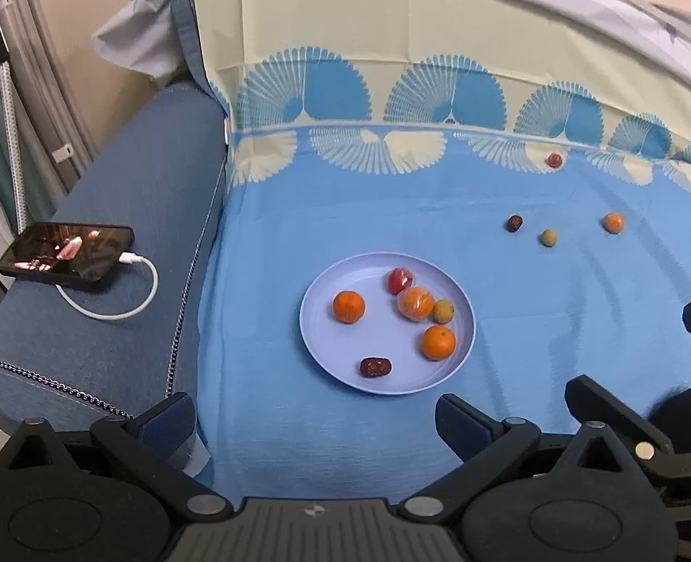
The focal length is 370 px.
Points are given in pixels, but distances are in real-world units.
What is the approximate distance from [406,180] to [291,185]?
0.656ft

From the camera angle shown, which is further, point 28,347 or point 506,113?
point 506,113

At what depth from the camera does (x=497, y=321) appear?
425 mm

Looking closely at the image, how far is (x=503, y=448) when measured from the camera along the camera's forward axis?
0.078 metres

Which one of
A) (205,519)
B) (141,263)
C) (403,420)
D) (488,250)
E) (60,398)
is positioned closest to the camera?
(205,519)

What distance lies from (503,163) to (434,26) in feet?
1.000

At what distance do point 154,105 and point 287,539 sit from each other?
2.387 ft

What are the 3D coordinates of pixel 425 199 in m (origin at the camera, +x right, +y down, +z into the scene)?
(0.131, -0.135, 0.590)

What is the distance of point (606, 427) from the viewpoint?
7.9cm

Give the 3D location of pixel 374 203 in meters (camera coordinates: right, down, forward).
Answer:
(0.047, -0.124, 0.588)

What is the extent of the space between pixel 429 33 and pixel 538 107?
0.297m

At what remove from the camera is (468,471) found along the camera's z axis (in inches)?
2.70

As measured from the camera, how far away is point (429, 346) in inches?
15.11

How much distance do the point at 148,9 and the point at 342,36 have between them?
0.379 m

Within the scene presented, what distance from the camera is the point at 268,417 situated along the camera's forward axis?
34.9cm

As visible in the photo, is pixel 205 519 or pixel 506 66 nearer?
pixel 205 519

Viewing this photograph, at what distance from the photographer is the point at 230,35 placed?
57.0 cm

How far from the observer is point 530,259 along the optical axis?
497 millimetres

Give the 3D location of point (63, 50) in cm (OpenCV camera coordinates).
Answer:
(-73.7, -65.0, 63.0)

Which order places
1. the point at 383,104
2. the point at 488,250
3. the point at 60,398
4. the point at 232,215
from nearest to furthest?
the point at 60,398 → the point at 488,250 → the point at 232,215 → the point at 383,104

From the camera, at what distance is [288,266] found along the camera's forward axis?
497mm

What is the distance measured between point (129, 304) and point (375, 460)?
26.9 cm
